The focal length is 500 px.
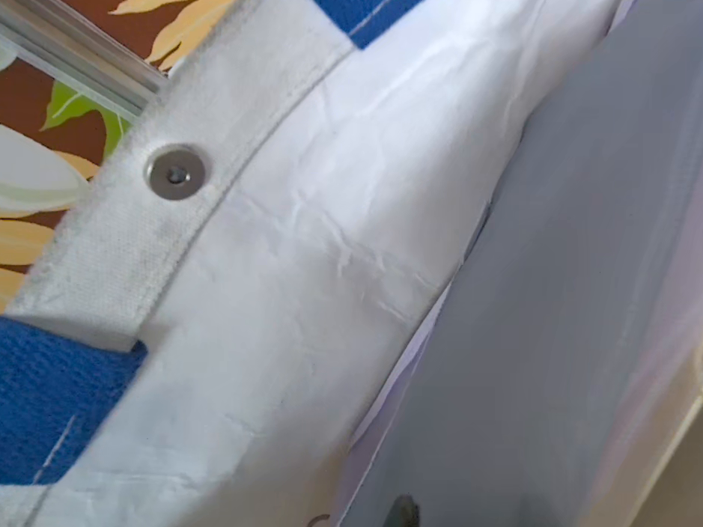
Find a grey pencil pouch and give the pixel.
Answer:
(569, 304)

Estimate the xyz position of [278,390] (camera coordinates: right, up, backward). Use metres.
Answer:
(-0.025, -0.044, -0.200)

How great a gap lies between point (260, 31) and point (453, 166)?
8.2 centimetres

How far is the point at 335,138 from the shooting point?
0.166 m

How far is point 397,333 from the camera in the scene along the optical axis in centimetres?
23.7

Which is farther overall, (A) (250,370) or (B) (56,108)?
(B) (56,108)

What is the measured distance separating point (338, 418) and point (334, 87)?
0.136m

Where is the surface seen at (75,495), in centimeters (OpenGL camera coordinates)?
(-7.4, -6.1, -16.6)

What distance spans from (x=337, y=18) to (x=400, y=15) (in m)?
0.018

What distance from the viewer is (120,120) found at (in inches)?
20.57

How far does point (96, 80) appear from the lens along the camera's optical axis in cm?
48.8

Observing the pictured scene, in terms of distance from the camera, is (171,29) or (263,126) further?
(171,29)

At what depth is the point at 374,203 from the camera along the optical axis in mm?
190

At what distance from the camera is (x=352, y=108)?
160mm

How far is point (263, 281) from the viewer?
0.591ft

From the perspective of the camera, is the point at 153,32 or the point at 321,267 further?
the point at 153,32

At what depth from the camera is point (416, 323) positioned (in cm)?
24.2

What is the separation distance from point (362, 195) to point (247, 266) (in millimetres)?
45
